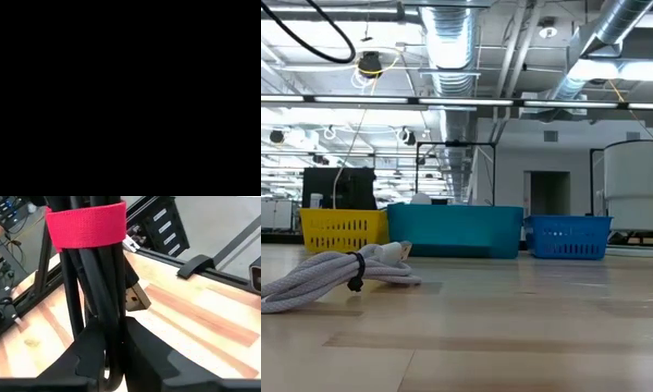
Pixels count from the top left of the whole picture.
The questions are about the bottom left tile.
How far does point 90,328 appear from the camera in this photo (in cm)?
9.2

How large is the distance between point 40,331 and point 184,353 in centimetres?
31.9

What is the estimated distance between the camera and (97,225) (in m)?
0.082

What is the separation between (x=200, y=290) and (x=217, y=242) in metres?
1.689

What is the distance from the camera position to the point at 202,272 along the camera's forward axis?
1.506 ft

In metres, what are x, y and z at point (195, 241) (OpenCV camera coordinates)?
(0.507, -0.416, 2.114)

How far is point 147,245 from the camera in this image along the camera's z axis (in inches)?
29.96

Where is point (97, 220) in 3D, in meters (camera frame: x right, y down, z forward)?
(-0.011, -0.024, 0.081)

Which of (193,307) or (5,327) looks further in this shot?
(5,327)

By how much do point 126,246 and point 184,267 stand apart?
0.623 feet

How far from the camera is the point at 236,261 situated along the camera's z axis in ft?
5.812

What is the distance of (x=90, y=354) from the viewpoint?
0.236 ft

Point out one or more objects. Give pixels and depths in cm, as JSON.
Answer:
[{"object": "red strap", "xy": [86, 224], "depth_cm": 8.1}]

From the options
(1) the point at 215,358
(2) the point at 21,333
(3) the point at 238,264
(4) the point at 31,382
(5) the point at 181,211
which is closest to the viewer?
(4) the point at 31,382

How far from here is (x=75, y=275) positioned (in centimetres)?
9.9

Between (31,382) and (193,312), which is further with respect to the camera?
(193,312)

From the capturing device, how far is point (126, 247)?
24.43 inches

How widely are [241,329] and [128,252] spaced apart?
1.101 ft
